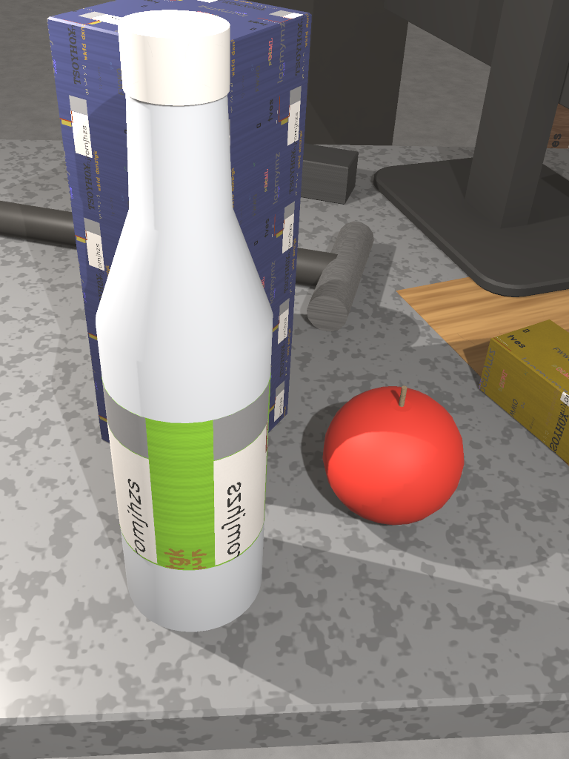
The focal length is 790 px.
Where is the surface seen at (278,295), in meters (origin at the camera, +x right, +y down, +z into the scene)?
(-0.003, -0.041, 0.379)

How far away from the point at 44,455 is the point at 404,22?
1.39 m

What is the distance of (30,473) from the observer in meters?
0.40

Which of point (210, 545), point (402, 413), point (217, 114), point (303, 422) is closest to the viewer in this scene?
point (217, 114)

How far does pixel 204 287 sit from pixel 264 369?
0.04 meters

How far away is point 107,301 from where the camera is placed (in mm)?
252

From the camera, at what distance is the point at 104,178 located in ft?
1.04

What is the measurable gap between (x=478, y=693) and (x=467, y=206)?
1.431ft

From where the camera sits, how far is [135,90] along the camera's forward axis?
21.1 centimetres

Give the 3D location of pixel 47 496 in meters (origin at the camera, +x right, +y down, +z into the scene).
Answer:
(-0.116, 0.058, 0.385)

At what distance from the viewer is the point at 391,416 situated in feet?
1.15

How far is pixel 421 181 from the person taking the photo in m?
0.68

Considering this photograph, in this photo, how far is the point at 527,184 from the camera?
1.974 ft

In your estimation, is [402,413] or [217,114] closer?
[217,114]

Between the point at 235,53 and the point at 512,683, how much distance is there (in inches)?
10.42

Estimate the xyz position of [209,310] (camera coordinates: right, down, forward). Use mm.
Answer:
(-23, -21, 241)

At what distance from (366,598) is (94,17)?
0.855ft

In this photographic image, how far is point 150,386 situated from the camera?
250 mm

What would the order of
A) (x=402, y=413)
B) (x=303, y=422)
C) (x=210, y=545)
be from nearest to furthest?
(x=210, y=545)
(x=402, y=413)
(x=303, y=422)

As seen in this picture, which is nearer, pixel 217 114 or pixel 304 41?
pixel 217 114

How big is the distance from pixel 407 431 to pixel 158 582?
124 millimetres

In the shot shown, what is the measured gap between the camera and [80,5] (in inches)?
161.77

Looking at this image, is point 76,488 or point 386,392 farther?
point 76,488
